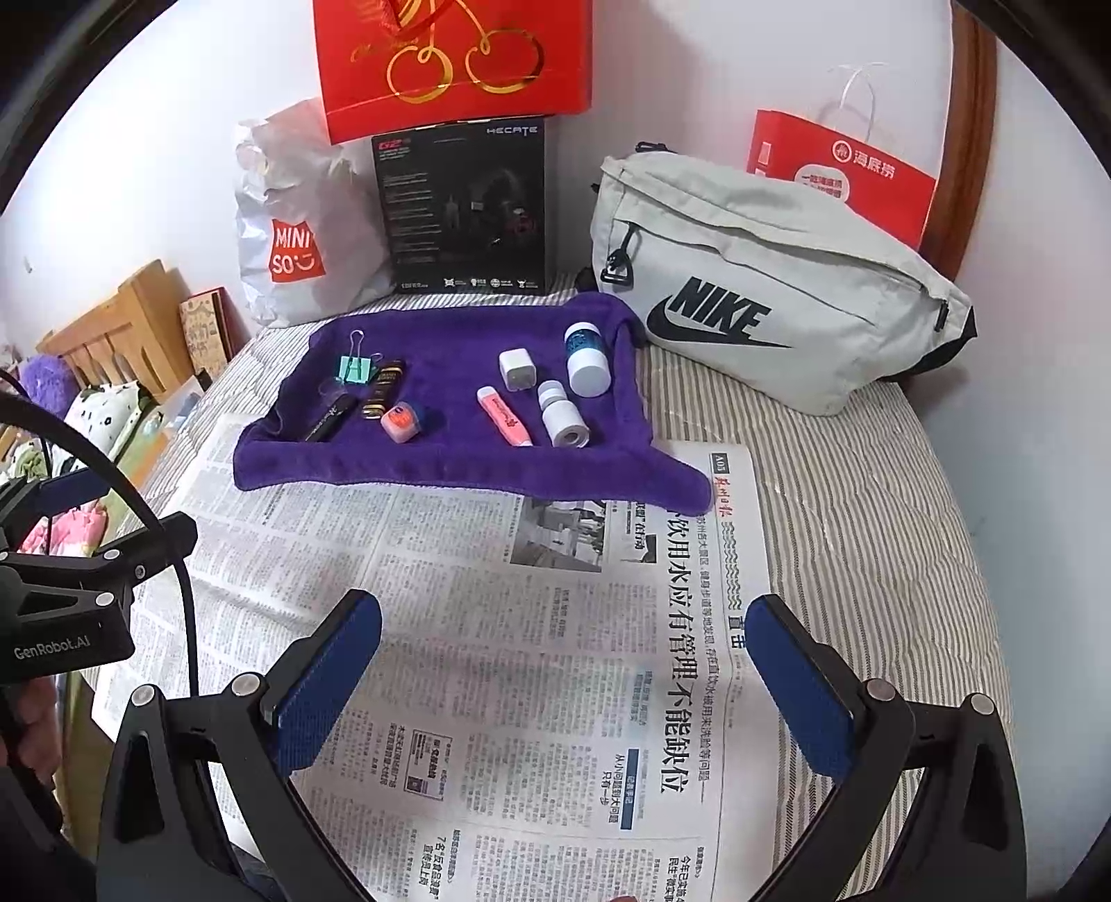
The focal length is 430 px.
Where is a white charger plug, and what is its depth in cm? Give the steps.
Position in the image: (517, 370)
Endpoints: (513, 349), (523, 390)
Apparent size = √((523 - 513)² + (390 - 349)²) = 42 px
Real size ≈ 3.9 cm
Distance = focal length × real size / apparent size = 430 × 3.9 / 42 = 39.9 cm
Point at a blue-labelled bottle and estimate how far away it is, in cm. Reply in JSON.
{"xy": [585, 359], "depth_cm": 35.7}
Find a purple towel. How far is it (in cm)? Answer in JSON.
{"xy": [444, 472], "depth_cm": 30.3}
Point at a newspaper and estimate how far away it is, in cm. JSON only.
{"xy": [527, 624], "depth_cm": 24.7}
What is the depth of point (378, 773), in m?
0.180
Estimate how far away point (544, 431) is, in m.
0.348
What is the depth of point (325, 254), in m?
0.407
